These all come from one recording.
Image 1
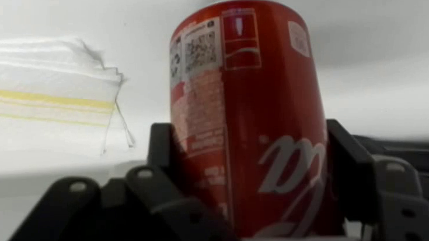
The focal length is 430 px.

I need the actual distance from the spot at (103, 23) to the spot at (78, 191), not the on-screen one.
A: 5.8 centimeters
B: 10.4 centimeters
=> B
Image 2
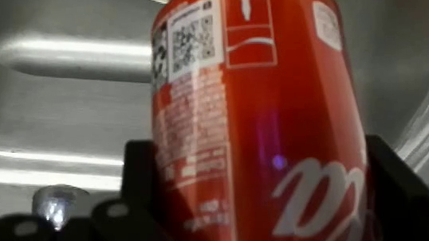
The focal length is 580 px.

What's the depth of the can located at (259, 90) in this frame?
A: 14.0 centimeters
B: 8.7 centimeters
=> A
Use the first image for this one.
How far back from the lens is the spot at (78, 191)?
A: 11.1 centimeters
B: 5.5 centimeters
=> A
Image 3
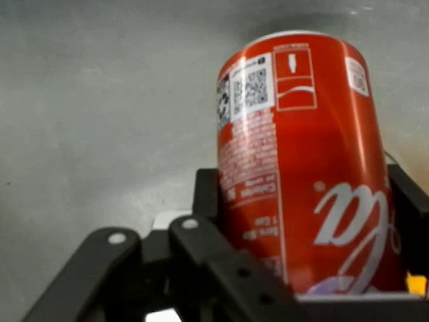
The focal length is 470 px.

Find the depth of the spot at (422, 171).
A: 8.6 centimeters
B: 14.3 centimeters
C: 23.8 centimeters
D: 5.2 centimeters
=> C
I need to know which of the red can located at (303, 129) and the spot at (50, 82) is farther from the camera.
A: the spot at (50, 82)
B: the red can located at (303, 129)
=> A
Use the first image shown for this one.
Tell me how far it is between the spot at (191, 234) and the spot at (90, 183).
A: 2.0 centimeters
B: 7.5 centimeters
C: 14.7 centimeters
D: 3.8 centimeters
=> D
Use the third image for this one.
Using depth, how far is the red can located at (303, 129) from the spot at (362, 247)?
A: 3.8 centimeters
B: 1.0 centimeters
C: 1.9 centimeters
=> A
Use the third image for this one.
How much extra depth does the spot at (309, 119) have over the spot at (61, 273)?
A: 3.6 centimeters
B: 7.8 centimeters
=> A
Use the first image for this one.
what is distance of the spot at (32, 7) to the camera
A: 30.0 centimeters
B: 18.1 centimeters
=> B
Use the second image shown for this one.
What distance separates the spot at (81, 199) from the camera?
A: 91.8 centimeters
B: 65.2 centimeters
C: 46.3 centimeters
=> C
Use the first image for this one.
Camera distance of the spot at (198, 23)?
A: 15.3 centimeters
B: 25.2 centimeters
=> A
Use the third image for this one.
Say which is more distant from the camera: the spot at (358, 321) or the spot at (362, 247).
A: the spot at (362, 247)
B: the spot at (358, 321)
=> A
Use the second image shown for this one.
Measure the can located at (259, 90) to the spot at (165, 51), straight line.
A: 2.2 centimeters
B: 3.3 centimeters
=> B
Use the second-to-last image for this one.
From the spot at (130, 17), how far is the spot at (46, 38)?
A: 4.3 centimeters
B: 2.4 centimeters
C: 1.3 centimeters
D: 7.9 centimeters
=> D
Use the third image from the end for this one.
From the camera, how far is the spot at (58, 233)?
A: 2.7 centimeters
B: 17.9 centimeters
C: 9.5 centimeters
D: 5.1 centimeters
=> C
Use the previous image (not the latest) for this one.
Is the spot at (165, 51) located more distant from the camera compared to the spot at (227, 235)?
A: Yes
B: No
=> A
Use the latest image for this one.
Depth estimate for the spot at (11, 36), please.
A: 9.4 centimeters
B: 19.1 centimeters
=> B
